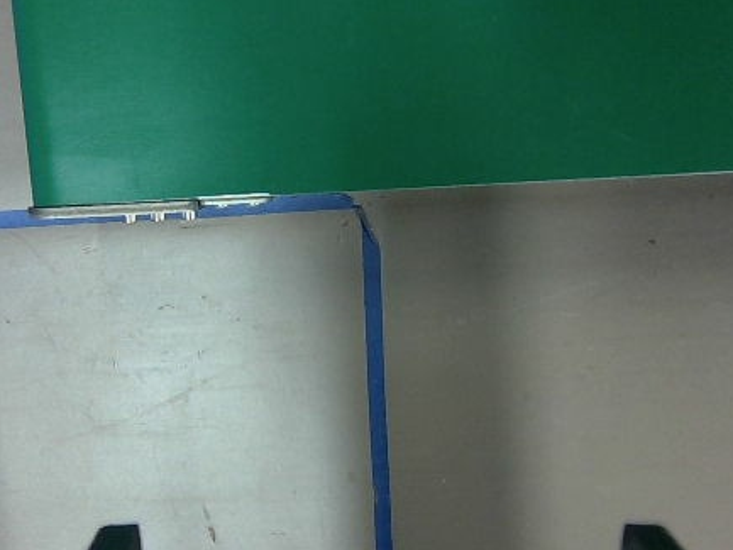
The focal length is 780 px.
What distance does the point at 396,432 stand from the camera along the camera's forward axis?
466mm

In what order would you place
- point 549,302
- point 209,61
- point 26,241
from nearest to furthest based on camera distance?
point 209,61
point 26,241
point 549,302

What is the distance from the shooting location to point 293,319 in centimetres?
45.0

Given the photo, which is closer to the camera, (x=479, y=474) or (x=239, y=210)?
(x=239, y=210)

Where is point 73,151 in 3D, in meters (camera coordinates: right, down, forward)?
(-0.136, -0.058, 0.359)

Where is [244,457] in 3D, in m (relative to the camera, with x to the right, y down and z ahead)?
(-0.072, 0.108, 0.462)

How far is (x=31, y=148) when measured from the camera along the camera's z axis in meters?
0.358

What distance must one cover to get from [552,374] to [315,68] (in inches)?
9.03

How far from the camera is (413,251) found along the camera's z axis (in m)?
0.449

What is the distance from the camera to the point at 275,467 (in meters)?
0.465

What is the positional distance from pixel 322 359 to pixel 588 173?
18.1 cm

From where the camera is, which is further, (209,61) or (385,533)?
(385,533)

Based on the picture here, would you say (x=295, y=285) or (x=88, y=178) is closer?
(x=88, y=178)

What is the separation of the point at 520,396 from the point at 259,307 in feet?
0.531

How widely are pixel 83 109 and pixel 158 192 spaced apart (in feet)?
0.166

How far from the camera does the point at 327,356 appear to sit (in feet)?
1.495

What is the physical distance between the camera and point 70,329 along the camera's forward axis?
17.40 inches

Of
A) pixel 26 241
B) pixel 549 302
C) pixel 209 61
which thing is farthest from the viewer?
pixel 549 302

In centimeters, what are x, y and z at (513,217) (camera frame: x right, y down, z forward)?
(8.3, -3.3, 45.0)

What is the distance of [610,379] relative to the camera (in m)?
0.471

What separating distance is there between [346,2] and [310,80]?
0.039 m

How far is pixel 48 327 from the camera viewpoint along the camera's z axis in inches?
17.35

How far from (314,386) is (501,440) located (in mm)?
116
